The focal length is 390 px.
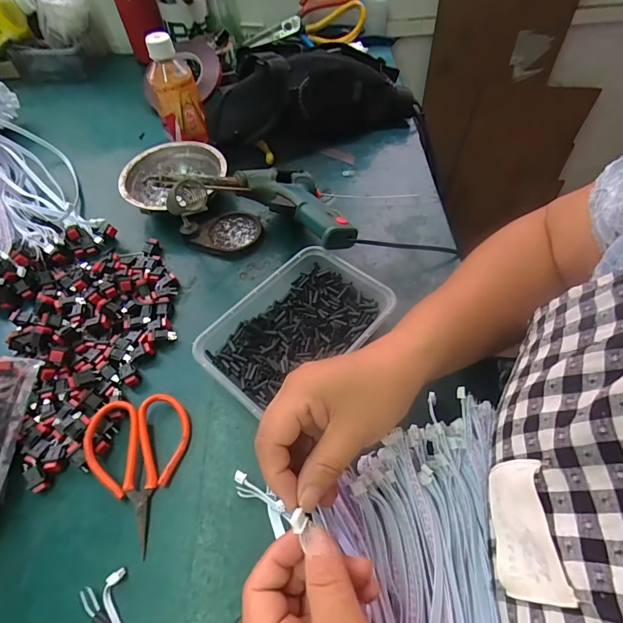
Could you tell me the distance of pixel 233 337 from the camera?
0.356 m

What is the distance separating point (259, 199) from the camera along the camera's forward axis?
436 mm

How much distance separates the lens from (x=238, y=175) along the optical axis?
1.392ft

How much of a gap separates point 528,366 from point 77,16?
82.2 cm

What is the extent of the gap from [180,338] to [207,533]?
0.585 feet

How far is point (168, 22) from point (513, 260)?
2.200 feet

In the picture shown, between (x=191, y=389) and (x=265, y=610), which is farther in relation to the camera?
(x=191, y=389)

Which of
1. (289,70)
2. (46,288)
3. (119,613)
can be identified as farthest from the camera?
(289,70)

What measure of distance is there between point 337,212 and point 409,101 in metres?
0.208

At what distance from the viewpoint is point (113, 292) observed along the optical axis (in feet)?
1.293

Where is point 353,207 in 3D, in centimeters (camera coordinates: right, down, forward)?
(5.2, -12.8, 47.6)

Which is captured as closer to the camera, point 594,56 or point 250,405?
point 250,405

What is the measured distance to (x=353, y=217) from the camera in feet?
1.532

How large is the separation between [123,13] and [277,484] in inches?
30.61

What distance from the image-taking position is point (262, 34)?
2.137 feet

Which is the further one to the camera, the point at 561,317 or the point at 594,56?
the point at 594,56

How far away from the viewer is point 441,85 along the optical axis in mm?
724

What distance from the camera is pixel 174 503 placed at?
0.987 ft

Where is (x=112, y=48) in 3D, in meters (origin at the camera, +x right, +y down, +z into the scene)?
(-0.368, -0.486, 0.714)

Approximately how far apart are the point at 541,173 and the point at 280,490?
3.145 feet

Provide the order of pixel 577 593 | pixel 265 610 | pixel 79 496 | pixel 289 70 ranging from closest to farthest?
pixel 577 593
pixel 265 610
pixel 79 496
pixel 289 70

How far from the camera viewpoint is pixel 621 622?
0.460 feet

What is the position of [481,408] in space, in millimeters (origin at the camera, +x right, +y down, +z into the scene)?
(124, 70, 281)
